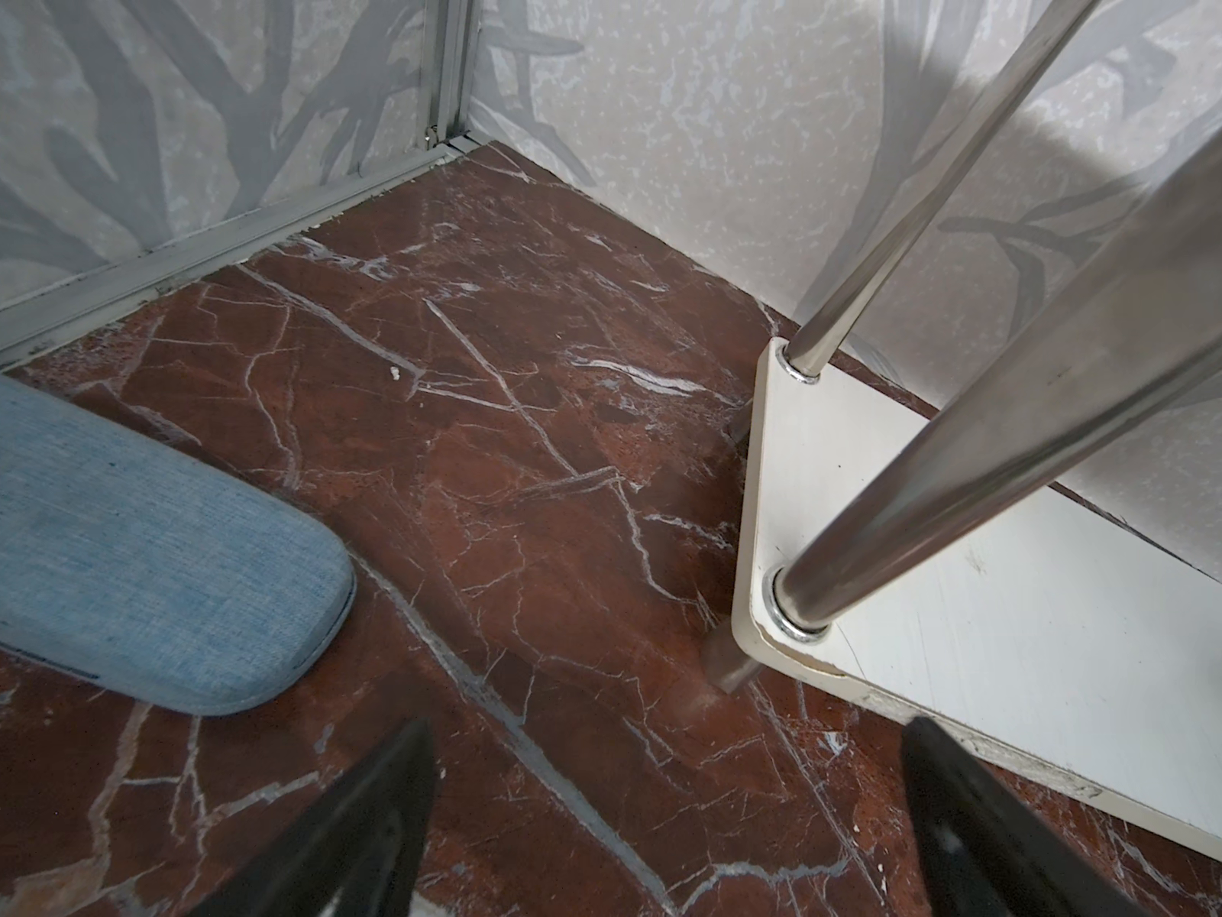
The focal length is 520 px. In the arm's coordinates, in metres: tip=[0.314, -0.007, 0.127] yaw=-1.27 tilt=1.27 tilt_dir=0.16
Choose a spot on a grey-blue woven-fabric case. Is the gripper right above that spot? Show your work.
Grey-blue woven-fabric case: pixel (123, 565)
Spot straight below the gripper: (517, 865)
Error right in the image ~ -0.132 m
Error up in the image ~ 0.054 m
Image right, in the arm's axes = (cos(yaw), sin(yaw)) = (cos(-1.27), sin(-1.27)) = (0.296, -0.955)
Image up, in the arm's axes = (-sin(yaw), cos(yaw)) = (0.955, 0.296)
Move = error right * image right + error up * image up = -0.132 * (0.296, -0.955) + 0.054 * (0.955, 0.296) = (0.012, 0.142) m
New position = tip + move = (0.314, -0.007) + (0.012, 0.142) = (0.326, 0.135) m
Distance to move = sqrt(0.012**2 + 0.142**2) = 0.143 m
Lined up (within 0.02 m)? 0.143 >= 0.02, so no
